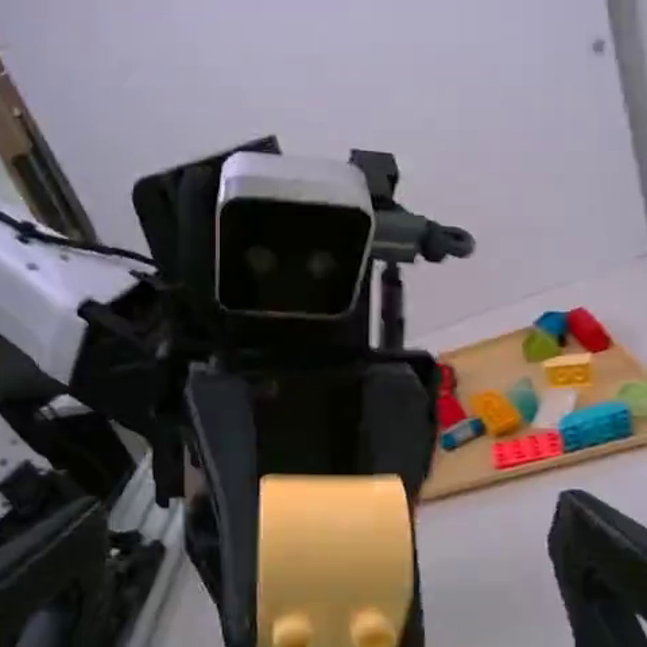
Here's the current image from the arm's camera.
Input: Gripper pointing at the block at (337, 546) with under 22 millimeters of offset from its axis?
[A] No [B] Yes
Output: [B]
